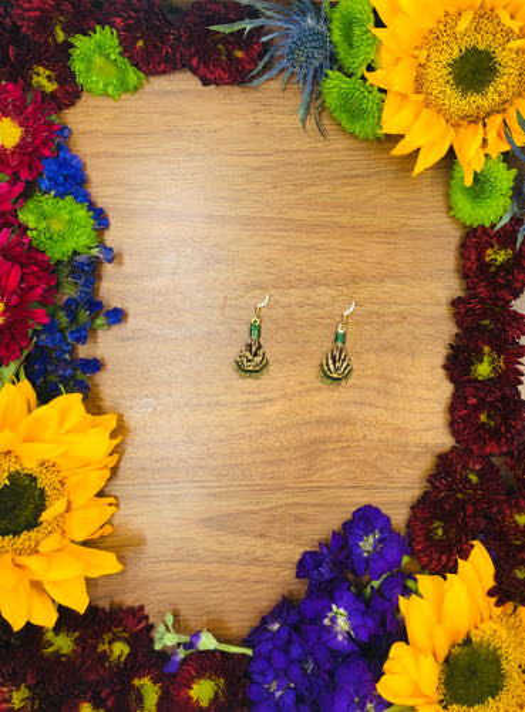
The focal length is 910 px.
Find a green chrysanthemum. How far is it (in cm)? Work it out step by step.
Location: (59, 225)
Endpoints: (20, 208), (96, 244)
Size in pixels = sqrt((96 - 20)^2 + (244 - 208)^2) = 84 px
True size ≈ 4.0 cm
Distance = focal length * true size / size in pixels = 910 * 4.0 / 84 = 43.3 cm
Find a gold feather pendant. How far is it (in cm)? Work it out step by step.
Location: (336, 360)
Endpoints: (333, 382), (343, 322)
Size in pixels = sqrt((343 - 333)^2 + (382 - 322)^2) = 61 px
True size ≈ 3.0 cm
Distance = focal length * true size / size in pixels = 910 * 3.0 / 61 = 44.8 cm
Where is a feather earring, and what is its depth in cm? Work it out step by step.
Location: (253, 349)
Endpoints: (248, 378), (266, 292)
Size in pixels = sqrt((266 - 248)^2 + (378 - 292)^2) = 88 px
True size ≈ 4.4 cm
Distance = focal length * true size / size in pixels = 910 * 4.4 / 88 = 45.5 cm
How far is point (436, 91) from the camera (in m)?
0.43
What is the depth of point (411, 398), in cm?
45.9
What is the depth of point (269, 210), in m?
0.46
